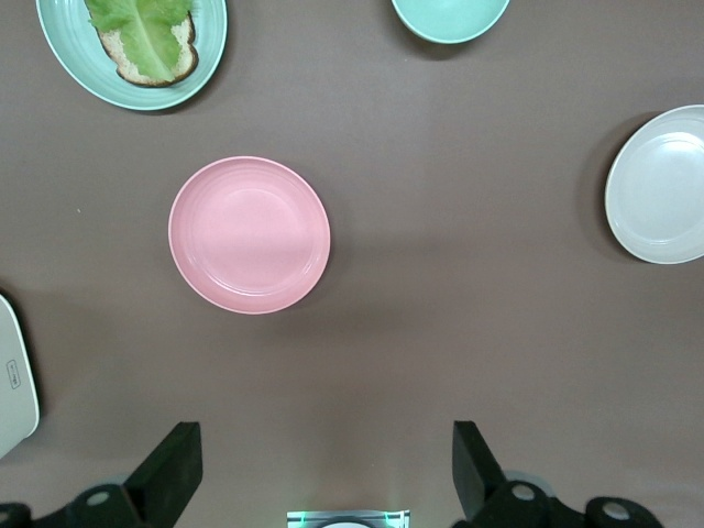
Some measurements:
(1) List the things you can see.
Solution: Dishes, bread, lettuce, black gripper parts, a white object
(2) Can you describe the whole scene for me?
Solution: Several dishes in different colours are spread out on a plain grey-brown surface, and one of them holds a slice of bread topped with lettuce. Black gripper parts reach in from the bottom edge, and part of a white object shows at the left edge.
(3) Find the distance between the spot at pixel (x=362, y=268) and the camera.
Solution: Approximately 568 millimeters
(4) What's the camera's distance to the spot at pixel (x=153, y=162)?
Solution: Approximately 523 millimeters
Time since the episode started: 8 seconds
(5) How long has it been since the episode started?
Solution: It has been 8 seconds since the episode started.
(6) I'm trying to tell which is farther from the camera, the spot at pixel (x=154, y=457) or the pink plate @ (x=250, y=233).
Solution: The pink plate @ (x=250, y=233)
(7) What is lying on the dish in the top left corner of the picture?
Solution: Bread with lettuce on it
